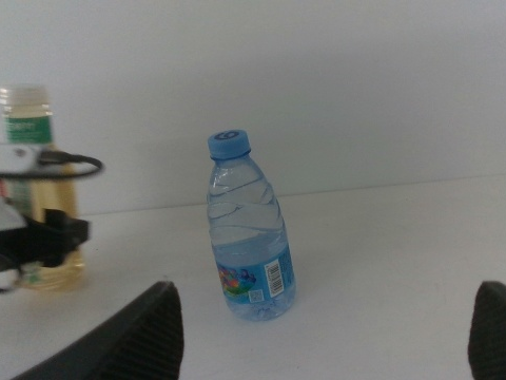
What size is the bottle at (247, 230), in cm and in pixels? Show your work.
Physical size ≈ 16.6 cm
Opposite edges: (229, 131), (263, 319)
Apparent size = √((263 − 229)² + (319 − 131)²) = 191 px
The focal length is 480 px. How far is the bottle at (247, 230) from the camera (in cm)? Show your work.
Depth = focal length × physical size / apparent size = 480 × 16.6 / 191 = 41.7 cm
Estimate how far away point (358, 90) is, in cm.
59.4
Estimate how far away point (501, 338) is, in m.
0.101
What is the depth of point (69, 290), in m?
0.496
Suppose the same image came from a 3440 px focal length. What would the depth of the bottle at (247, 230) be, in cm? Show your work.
Depth = focal length × physical size / apparent size = 3440 × 16.6 / 191 = 299.0 cm
